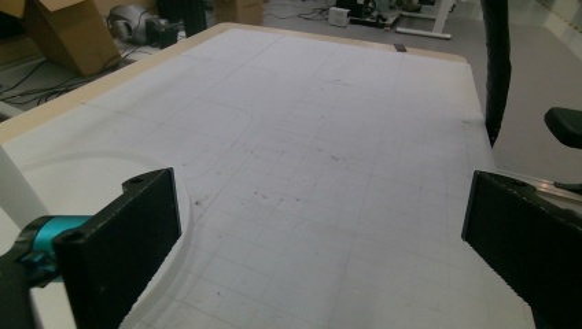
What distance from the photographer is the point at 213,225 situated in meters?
0.245

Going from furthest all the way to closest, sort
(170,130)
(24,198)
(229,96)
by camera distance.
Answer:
(229,96), (170,130), (24,198)

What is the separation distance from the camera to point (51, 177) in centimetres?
26.5

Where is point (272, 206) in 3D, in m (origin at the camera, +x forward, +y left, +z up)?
(0.267, 0.017, -0.037)

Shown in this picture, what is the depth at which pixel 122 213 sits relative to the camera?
68mm

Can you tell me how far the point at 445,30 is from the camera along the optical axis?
2.867 meters

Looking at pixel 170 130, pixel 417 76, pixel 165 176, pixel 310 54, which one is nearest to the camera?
pixel 165 176

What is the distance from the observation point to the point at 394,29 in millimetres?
2735

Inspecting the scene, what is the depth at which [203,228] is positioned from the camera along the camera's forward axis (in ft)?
0.795

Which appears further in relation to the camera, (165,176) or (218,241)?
(218,241)

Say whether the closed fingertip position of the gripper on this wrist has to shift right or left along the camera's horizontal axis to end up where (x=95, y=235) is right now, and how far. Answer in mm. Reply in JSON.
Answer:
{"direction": "left", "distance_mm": 49}

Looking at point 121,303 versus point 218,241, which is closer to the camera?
point 121,303

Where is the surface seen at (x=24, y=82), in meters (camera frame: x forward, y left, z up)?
(1.824, 1.647, 0.505)

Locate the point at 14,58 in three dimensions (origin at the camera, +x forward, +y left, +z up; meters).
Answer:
(2.021, 1.887, 0.727)

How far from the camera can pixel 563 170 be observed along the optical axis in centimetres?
131.7

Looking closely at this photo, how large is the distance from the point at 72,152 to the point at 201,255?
0.618 ft

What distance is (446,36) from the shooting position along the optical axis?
8.656 ft

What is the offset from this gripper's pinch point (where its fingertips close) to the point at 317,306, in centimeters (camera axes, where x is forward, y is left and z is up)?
(8.1, -0.8, -8.5)

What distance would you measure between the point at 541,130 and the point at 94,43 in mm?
2648

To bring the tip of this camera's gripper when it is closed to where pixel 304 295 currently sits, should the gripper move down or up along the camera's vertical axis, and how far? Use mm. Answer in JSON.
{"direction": "down", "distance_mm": 81}

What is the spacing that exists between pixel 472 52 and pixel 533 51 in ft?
3.030

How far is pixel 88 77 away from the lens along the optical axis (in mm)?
1886

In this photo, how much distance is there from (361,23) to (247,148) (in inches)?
113.12

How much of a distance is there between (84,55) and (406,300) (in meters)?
2.250

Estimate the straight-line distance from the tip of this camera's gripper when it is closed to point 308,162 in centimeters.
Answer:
21.0

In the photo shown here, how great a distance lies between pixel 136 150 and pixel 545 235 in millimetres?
346

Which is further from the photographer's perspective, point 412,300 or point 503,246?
point 412,300
